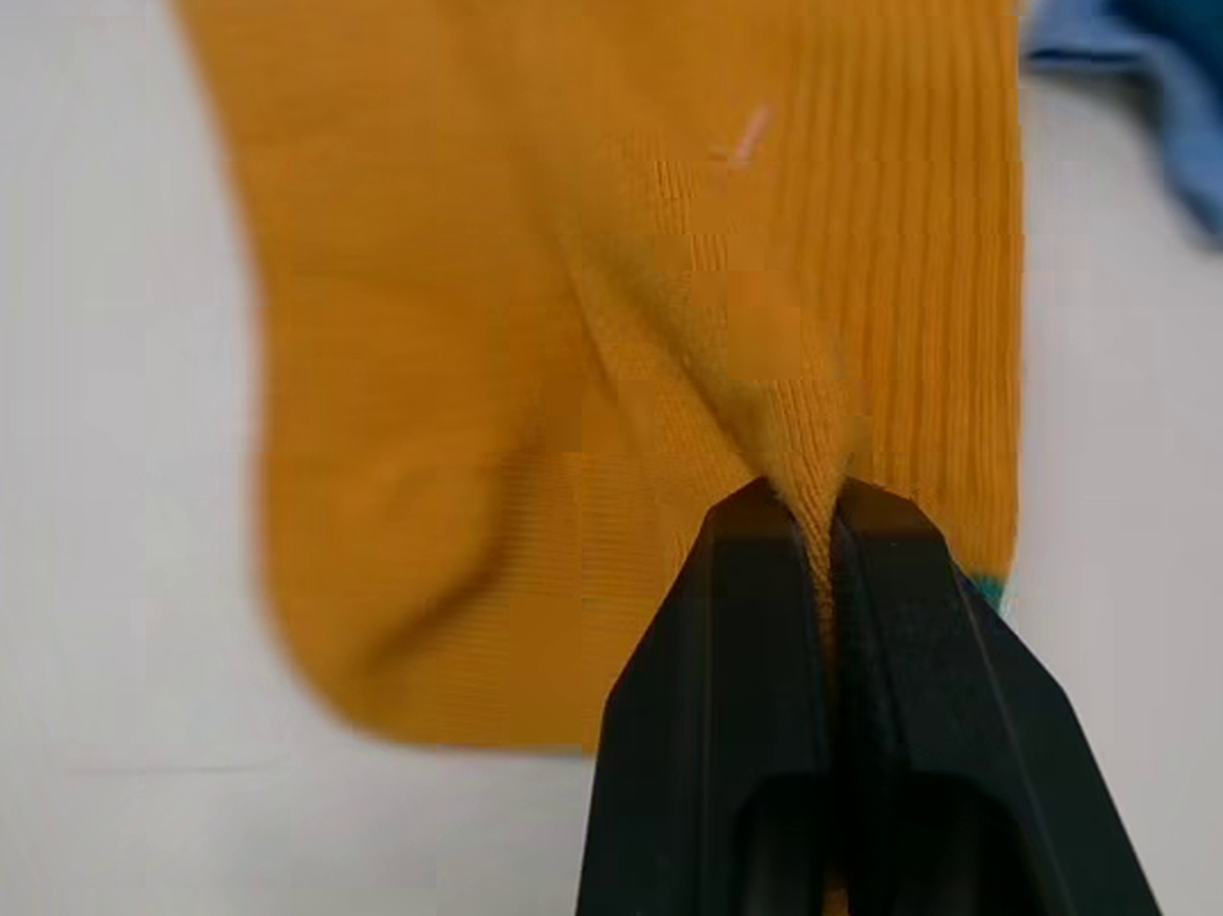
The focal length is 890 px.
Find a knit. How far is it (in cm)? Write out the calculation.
Pixel: (628, 167)
Endpoints: (262, 309), (1019, 309)
Size in the image = 1019 - 262 = 757 px
Real size: about 11.2 cm
Distance = focal length * real size / size in the image = 890 * 11.2 / 757 = 13.2 cm
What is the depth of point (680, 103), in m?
0.138
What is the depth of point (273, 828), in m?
0.108
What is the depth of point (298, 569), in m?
0.116
